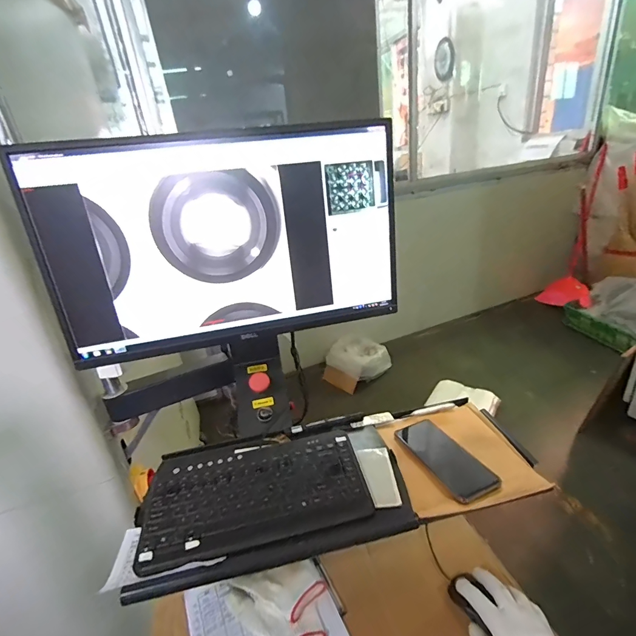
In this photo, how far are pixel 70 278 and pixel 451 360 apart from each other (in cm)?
218.6

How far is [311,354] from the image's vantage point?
2.380 meters

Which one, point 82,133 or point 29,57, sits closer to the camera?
point 29,57

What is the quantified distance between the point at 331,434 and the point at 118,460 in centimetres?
47.6

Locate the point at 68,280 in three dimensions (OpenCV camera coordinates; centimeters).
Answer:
(-37.2, -5.7, 54.0)

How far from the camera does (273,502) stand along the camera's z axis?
1.651 ft

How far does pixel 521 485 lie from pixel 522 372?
6.538 feet

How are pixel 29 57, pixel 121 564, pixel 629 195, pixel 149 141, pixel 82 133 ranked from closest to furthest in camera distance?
pixel 121 564 → pixel 149 141 → pixel 29 57 → pixel 82 133 → pixel 629 195

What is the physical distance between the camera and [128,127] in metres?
1.547

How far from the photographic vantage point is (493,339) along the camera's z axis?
2.367m

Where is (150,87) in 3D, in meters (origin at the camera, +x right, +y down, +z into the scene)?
(-0.725, -0.998, 1.568)

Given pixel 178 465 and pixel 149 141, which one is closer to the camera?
pixel 149 141

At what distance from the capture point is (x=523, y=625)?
47.5cm

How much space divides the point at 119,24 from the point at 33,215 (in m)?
1.421

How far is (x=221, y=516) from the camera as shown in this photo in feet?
1.641

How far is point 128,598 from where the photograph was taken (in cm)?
42.3

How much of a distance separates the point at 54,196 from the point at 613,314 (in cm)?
252.1

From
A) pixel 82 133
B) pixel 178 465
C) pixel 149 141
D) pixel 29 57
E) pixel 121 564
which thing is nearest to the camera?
pixel 121 564

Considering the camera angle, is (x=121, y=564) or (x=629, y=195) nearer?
(x=121, y=564)

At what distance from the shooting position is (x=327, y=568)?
60.6 cm

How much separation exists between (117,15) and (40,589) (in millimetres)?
1945

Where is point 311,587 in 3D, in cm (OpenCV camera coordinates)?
(-1.0, 43.1, 57.9)

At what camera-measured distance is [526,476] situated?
1.758 feet
